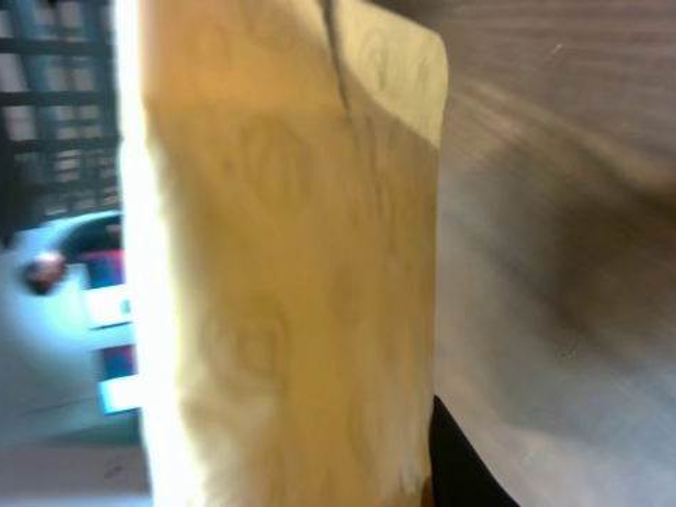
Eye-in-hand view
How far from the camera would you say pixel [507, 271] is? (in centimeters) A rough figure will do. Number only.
23
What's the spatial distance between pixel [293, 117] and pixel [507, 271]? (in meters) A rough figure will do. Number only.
0.19
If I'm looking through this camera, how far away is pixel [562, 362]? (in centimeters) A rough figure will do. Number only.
20
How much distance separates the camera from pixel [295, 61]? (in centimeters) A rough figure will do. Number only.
6
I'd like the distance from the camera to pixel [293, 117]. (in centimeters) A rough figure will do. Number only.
6
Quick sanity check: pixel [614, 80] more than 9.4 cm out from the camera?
yep
